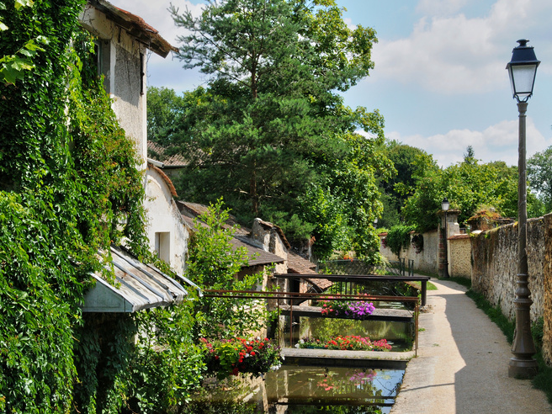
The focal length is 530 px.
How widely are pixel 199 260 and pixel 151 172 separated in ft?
7.22

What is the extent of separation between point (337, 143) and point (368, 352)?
36.7 ft

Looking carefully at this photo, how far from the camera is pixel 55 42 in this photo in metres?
5.08

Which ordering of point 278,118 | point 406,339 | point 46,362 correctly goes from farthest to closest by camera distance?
point 278,118 > point 406,339 > point 46,362

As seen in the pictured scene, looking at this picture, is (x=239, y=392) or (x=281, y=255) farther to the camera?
(x=281, y=255)

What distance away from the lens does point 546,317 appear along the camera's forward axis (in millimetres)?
8591

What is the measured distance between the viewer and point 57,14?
520cm

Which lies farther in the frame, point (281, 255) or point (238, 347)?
point (281, 255)

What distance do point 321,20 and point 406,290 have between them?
14.3 metres

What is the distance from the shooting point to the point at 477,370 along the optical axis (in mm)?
8851

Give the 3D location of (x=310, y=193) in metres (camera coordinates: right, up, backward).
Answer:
(1.39, 0.53, -21.48)

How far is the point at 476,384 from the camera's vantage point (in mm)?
7954

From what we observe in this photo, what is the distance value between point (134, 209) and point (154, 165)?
182 centimetres

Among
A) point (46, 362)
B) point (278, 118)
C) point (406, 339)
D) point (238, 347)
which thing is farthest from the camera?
point (278, 118)

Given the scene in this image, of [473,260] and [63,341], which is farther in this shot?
[473,260]

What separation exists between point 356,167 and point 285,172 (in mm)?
6812

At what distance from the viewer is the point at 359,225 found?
82.8ft

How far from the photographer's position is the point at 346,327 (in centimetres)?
1740

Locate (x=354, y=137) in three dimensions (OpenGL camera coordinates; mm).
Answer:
(4034, 3559, -26912)

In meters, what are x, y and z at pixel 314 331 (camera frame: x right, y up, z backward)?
(1.26, -4.11, -17.28)

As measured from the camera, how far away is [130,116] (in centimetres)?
798

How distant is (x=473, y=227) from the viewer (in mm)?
25633

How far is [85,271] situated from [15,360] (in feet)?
4.59
